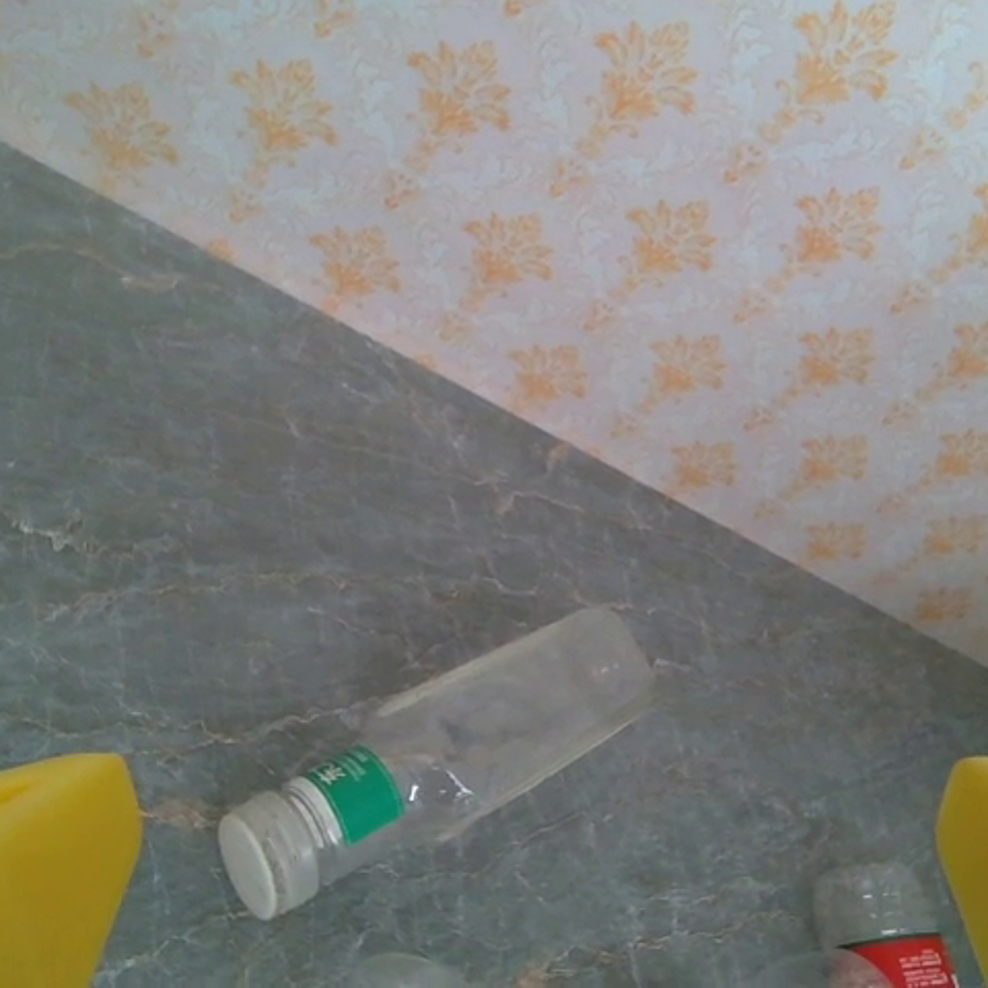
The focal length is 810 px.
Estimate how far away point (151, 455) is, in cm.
38.1
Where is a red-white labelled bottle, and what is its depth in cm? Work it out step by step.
Location: (873, 906)
Edge pixels: (836, 948), (936, 915)
Apparent size = √((936 − 836)² + (948 − 915)²) = 105 px
Real size ≈ 5.9 cm
Depth = focal length × real size ÷ apparent size = 810 × 5.9 ÷ 105 = 45.5 cm
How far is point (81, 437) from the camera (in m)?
0.365
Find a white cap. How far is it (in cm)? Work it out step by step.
Location: (264, 838)
Edge pixels: (245, 803), (296, 904)
Apparent size = √((296 − 245)² + (904 − 803)²) = 113 px
Real size ≈ 3.9 cm
Depth = focal length × real size ÷ apparent size = 810 × 3.9 ÷ 113 = 28.0 cm
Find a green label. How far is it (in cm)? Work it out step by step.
Location: (361, 791)
Edge pixels: (337, 758), (380, 825)
Apparent size = √((380 − 337)² + (825 − 758)²) = 80 px
Real size ≈ 3.0 cm
Depth = focal length × real size ÷ apparent size = 810 × 3.0 ÷ 80 = 30.4 cm
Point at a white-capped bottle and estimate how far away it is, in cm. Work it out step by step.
Location: (470, 739)
Edge pixels: (233, 882), (632, 638)
Apparent size = √((632 − 233)² + (882 − 638)²) = 468 px
Real size ≈ 20.4 cm
Depth = focal length × real size ÷ apparent size = 810 × 20.4 ÷ 468 = 35.3 cm
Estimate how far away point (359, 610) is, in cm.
40.1
